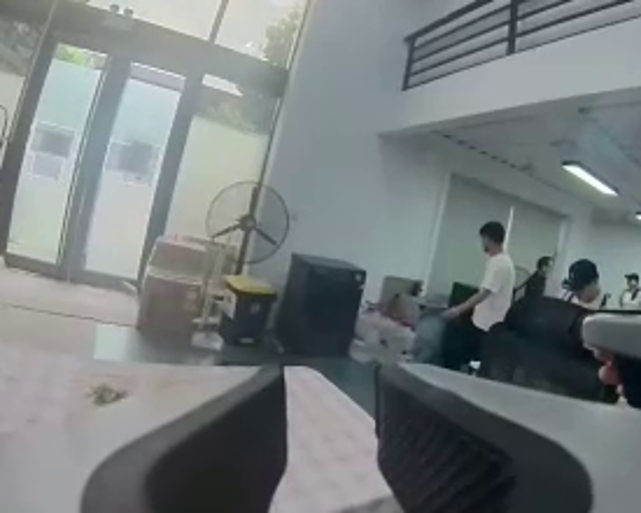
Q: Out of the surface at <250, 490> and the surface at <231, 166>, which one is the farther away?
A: The surface at <231, 166>
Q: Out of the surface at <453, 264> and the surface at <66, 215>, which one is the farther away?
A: The surface at <453, 264>
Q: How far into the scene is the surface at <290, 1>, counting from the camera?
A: 3.37 m
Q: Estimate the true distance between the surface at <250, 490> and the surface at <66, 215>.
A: 3.88 m
